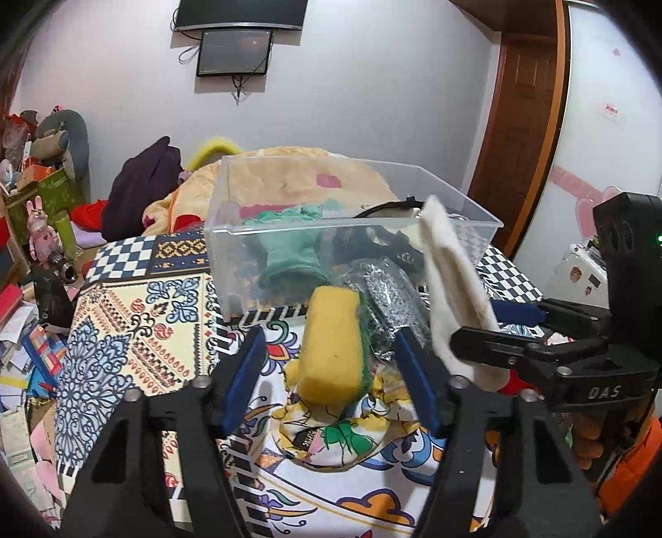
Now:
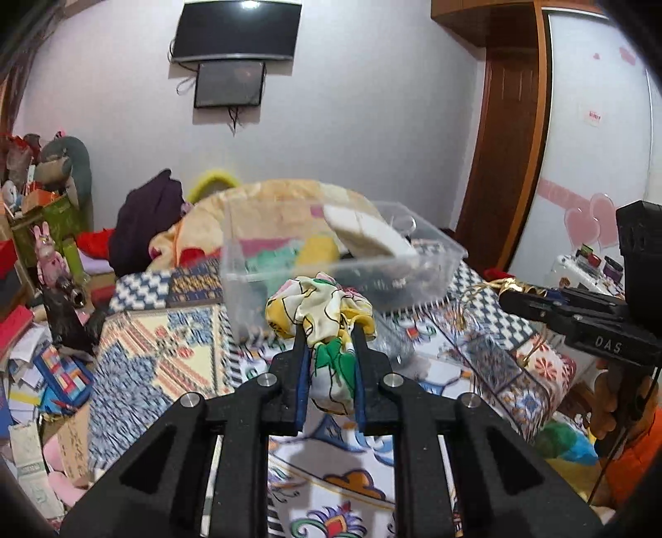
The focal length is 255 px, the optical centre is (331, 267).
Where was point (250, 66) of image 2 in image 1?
[256, 35]
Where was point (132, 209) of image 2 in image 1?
[127, 177]
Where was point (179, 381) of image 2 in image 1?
[153, 369]
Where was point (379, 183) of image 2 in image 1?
[386, 158]
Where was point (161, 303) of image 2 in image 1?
[142, 272]
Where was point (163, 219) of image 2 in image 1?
[159, 187]
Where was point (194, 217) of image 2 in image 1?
[191, 184]
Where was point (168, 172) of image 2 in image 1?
[166, 139]
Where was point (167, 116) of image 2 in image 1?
[169, 85]
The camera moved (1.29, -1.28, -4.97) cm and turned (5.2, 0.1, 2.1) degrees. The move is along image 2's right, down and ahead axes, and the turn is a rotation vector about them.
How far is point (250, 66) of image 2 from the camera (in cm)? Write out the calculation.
Same point in image 1: (256, 35)
Lens distortion: too large to triangulate
Estimated depth ≈ 105.4 cm
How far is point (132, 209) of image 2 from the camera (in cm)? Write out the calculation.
Same point in image 1: (127, 177)
Lens distortion: too large to triangulate
Estimated depth ≈ 65.8 cm
